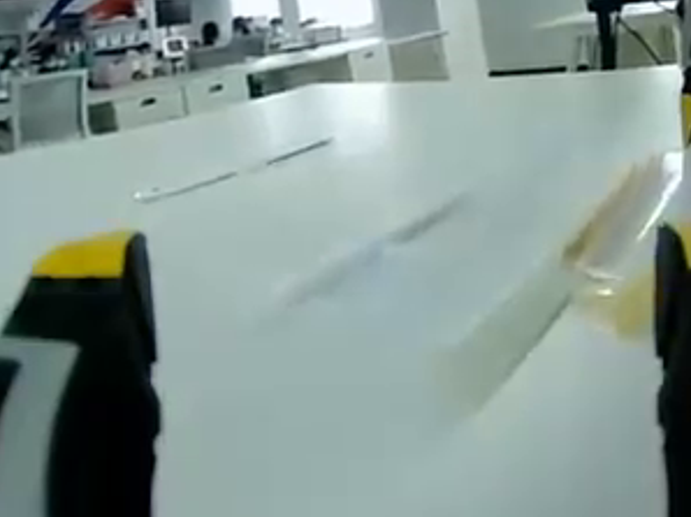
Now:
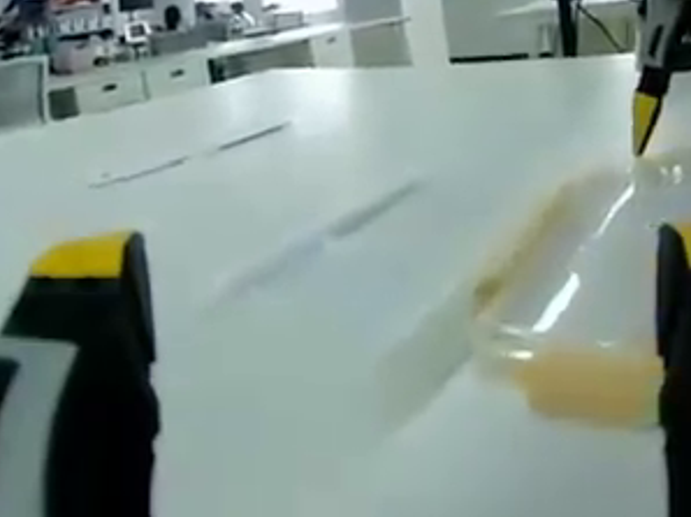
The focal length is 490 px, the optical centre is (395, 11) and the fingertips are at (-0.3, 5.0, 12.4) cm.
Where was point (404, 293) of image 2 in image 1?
[461, 299]
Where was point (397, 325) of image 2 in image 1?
[456, 330]
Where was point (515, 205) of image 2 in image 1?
[565, 212]
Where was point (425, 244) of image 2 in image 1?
[478, 253]
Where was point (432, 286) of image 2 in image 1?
[486, 292]
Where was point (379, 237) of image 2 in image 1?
[434, 246]
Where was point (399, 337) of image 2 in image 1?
[458, 341]
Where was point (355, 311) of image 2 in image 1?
[414, 318]
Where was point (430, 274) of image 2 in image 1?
[483, 281]
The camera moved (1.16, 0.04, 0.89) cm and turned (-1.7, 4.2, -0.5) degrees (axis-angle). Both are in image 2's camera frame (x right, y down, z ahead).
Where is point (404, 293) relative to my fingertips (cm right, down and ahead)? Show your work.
Same point in image 1: (461, 299)
Lens distortion: too large to triangulate
Estimated depth ~ 24.0 cm
Right of the camera ~ 0.5 cm
Down from the camera ~ 15.7 cm
From the fingertips = (right, down, depth) - fingertips = (0.5, 15.7, 24.0) - (-0.3, 5.0, 12.4) = (0.8, 10.7, 11.6) cm
Is that point where the fingertips would close? no
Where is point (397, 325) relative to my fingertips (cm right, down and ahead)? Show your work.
Same point in image 1: (456, 330)
Lens distortion: too large to triangulate
Estimated depth ~ 21.0 cm
Right of the camera ~ 0.1 cm
Down from the camera ~ 15.9 cm
From the fingertips = (right, down, depth) - fingertips = (0.1, 15.9, 21.0) - (-0.3, 5.0, 12.4) = (0.4, 10.9, 8.6) cm
Is that point where the fingertips would close? no
